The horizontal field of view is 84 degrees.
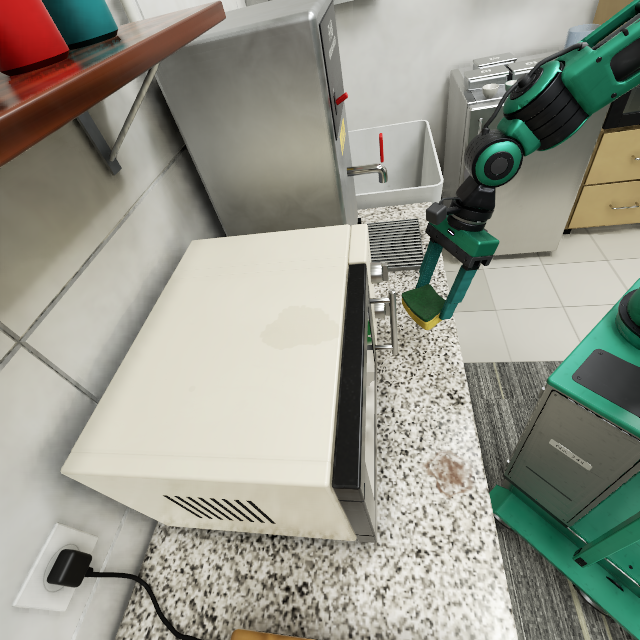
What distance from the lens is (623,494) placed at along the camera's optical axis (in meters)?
1.02

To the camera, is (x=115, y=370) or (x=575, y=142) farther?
(x=575, y=142)

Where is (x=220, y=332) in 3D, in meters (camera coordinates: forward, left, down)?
(0.523, 0.147, 0.018)

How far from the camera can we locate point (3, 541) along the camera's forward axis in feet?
1.27

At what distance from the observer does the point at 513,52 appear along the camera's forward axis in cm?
181.3

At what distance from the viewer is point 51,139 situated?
1.528 feet

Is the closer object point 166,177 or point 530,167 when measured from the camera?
point 166,177

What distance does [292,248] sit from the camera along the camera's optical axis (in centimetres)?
63.2

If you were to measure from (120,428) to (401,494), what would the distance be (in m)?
0.43

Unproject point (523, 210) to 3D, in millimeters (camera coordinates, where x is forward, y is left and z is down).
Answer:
(1811, -1041, -560)

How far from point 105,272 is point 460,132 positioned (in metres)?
1.74

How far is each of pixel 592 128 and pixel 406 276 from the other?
1.30 metres

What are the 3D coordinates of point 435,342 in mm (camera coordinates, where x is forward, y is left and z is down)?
(767, -250, 49)

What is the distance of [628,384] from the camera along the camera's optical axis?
0.67m

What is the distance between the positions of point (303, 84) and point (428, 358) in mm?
565

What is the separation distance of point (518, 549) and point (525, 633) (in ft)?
0.70

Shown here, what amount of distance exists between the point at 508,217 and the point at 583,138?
432mm

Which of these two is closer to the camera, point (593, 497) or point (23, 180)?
point (23, 180)

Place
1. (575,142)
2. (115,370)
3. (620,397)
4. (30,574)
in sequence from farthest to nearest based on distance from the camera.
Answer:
1. (575,142)
2. (620,397)
3. (115,370)
4. (30,574)

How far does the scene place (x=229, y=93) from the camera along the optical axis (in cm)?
63.0

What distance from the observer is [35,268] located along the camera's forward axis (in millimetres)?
437

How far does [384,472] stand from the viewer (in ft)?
1.99

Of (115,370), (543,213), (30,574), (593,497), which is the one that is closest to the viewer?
(30,574)
